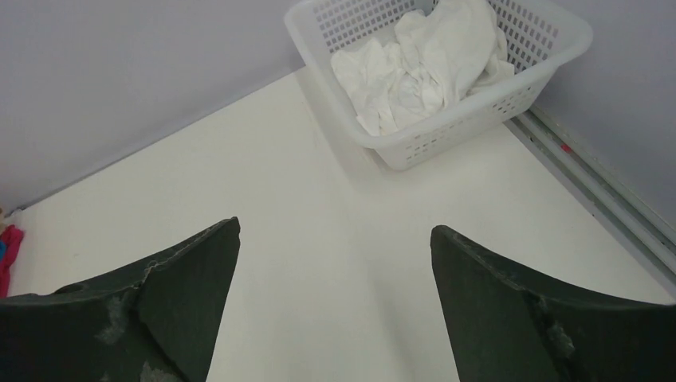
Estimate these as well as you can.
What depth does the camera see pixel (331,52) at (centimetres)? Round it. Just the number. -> 59
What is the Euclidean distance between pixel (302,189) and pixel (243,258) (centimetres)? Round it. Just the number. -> 12
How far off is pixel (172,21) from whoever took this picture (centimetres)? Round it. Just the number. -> 53
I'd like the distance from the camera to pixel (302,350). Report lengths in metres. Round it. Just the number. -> 0.35
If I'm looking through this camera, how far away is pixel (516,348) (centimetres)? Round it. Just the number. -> 8
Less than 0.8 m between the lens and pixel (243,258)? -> yes
